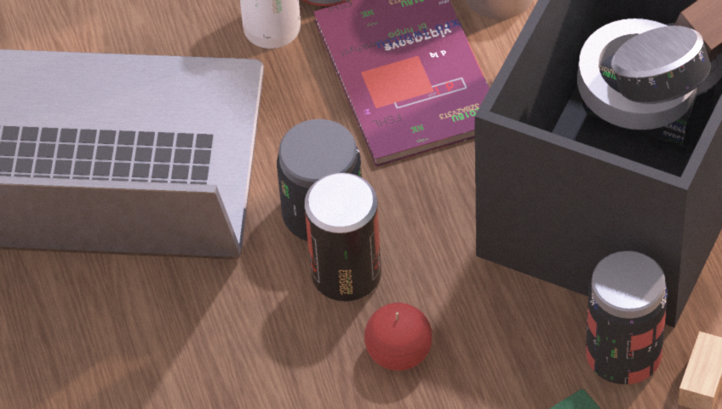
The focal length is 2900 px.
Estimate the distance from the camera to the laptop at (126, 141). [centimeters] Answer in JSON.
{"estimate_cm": 281}
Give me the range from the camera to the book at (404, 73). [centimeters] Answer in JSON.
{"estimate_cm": 284}
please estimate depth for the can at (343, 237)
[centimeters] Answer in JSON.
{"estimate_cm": 262}
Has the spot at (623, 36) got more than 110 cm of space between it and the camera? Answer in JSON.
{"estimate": true}
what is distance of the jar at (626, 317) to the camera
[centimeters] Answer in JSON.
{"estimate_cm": 255}
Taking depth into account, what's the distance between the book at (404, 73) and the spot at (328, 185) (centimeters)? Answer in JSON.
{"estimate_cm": 25}
